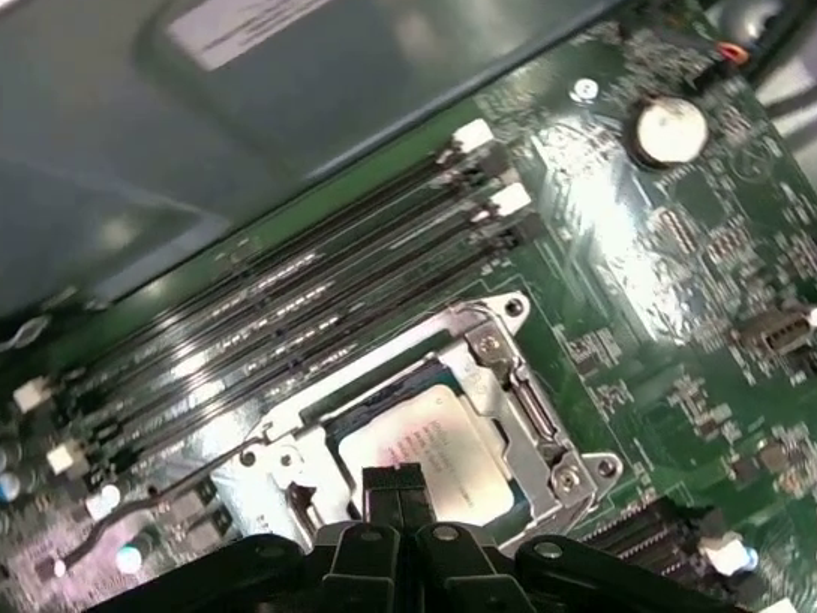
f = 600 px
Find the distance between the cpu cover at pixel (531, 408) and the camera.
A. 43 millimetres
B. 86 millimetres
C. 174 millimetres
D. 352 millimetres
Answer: C
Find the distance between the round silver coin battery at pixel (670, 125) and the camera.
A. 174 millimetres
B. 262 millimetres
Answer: A
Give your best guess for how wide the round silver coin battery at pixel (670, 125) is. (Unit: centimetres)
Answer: 2.1 centimetres
